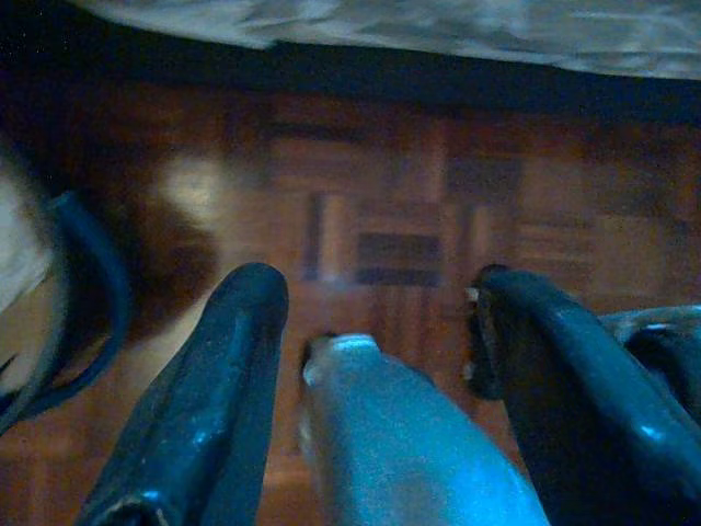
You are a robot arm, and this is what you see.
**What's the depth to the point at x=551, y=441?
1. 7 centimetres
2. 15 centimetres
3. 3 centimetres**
1

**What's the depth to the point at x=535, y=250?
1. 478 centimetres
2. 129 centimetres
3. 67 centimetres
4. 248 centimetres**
3

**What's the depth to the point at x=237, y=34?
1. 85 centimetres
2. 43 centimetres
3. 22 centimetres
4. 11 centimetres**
2

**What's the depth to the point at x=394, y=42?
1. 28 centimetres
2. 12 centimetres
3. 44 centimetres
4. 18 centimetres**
3

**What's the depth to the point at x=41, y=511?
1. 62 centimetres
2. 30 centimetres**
1

